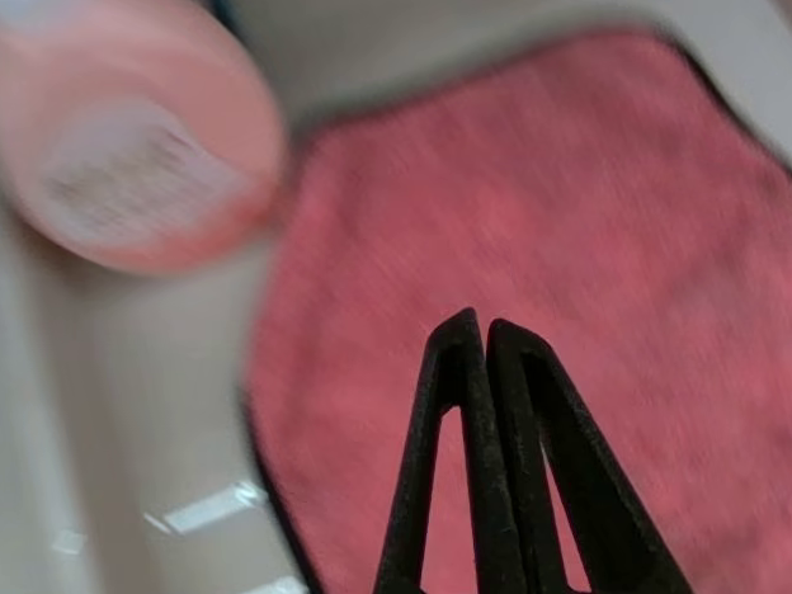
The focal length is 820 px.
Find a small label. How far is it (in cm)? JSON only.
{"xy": [132, 182], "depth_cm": 29.9}
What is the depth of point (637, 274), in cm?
35.7
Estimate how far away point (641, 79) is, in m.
0.382
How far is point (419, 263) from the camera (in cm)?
36.6
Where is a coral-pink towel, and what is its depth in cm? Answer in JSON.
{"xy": [556, 197], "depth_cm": 37.1}
